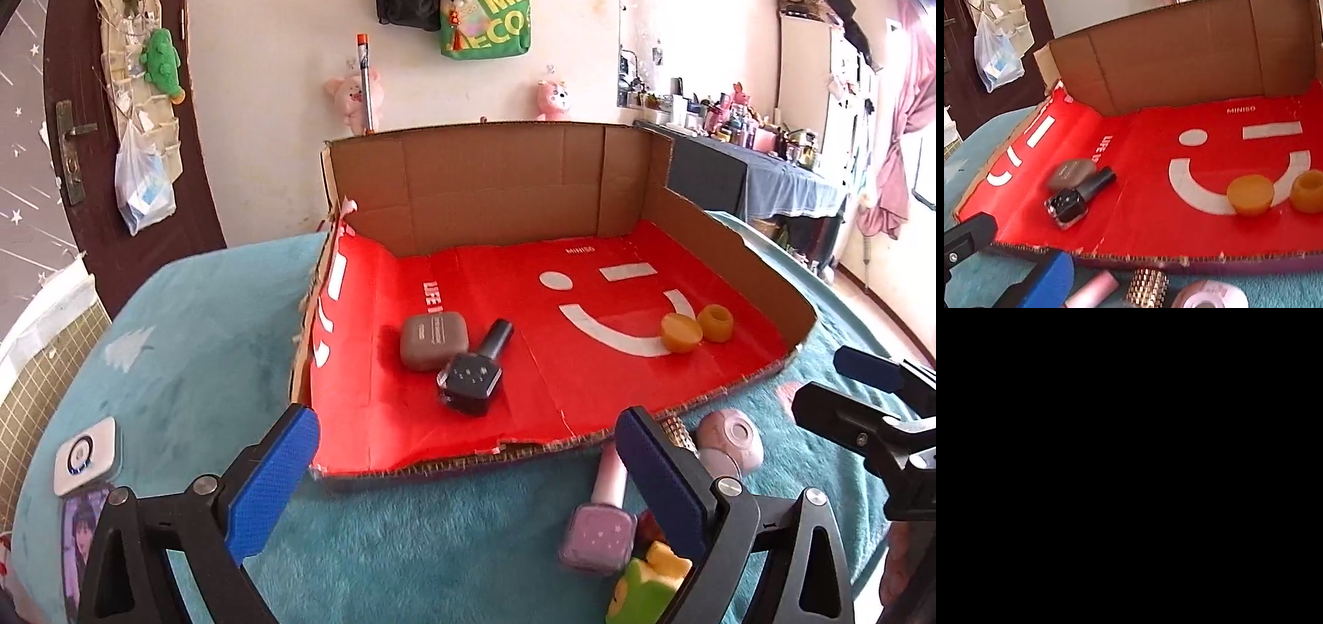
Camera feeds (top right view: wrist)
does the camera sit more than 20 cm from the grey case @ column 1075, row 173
yep
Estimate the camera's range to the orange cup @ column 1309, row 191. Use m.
0.199 m
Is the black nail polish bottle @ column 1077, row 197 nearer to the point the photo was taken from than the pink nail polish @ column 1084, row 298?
nope
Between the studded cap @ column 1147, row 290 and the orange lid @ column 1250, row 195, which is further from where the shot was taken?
the orange lid
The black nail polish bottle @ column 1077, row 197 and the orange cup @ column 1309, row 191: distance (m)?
0.202 m
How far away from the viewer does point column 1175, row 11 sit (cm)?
33.6 cm
